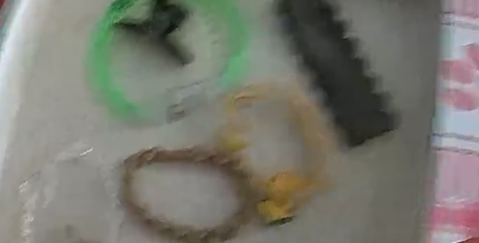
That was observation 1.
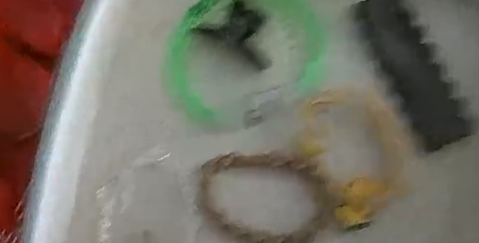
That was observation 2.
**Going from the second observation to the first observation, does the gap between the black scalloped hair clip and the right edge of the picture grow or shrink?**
Grow.

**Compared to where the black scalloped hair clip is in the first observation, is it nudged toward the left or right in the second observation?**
Right.

